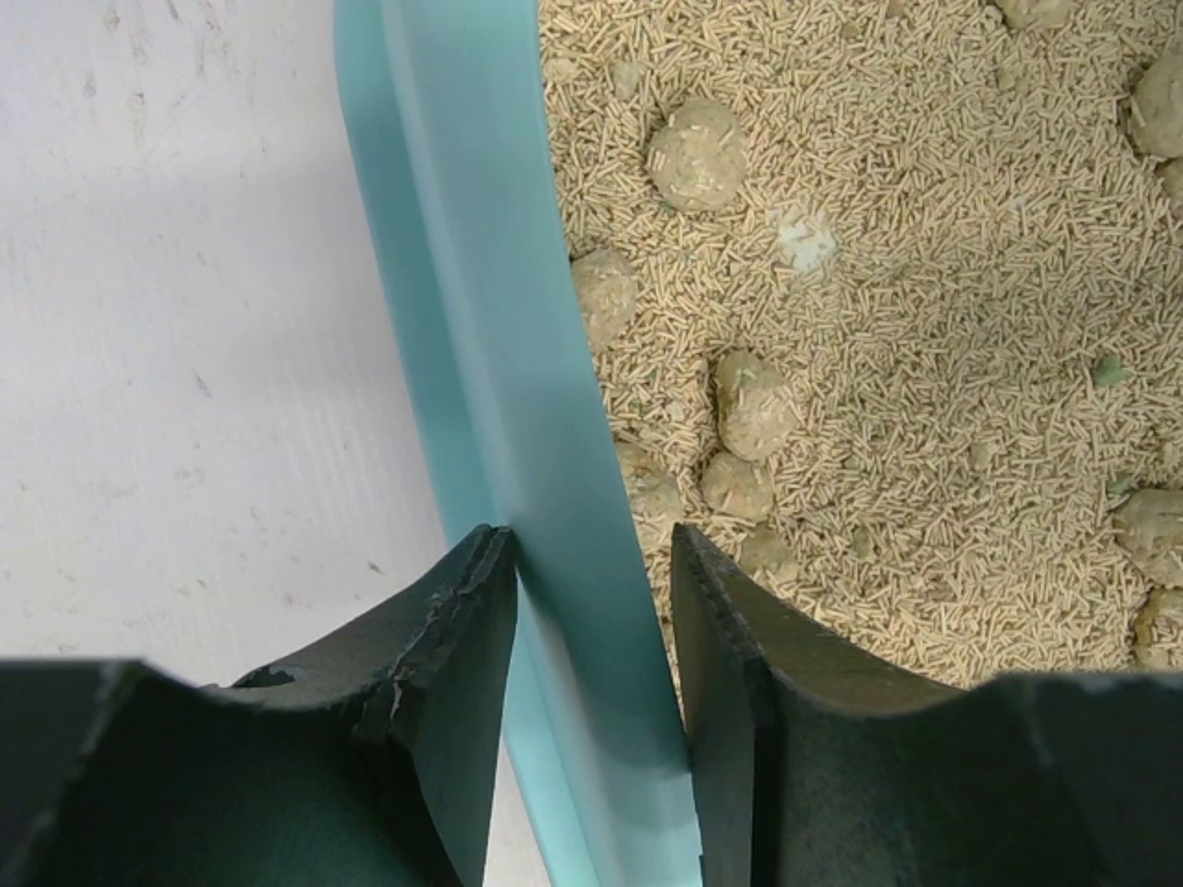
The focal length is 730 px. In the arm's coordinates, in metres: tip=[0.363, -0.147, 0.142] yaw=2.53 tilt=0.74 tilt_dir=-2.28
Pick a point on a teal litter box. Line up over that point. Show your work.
Teal litter box: at (472, 278)
Spot straight below the gripper: (592, 538)
Gap right in the image ≈ -0.021 m
Gap up in the image ≈ 0.050 m
Image right, in the arm's axes = (cos(yaw), sin(yaw)) = (cos(2.53), sin(2.53)) = (-0.819, 0.574)
Image up, in the arm's axes = (-sin(yaw), cos(yaw)) = (-0.574, -0.819)
Move = gap right × image right + gap up × image up = -0.021 × (-0.819, 0.574) + 0.050 × (-0.574, -0.819) = (-0.012, -0.053) m
New position = tip + move = (0.363, -0.147) + (-0.012, -0.053) = (0.351, -0.200) m
Length of the move = √((-0.012)² + (-0.053)²) = 0.054 m
Lined up to begin with (within 0.02 m)? 0.054 ≥ 0.02, so no
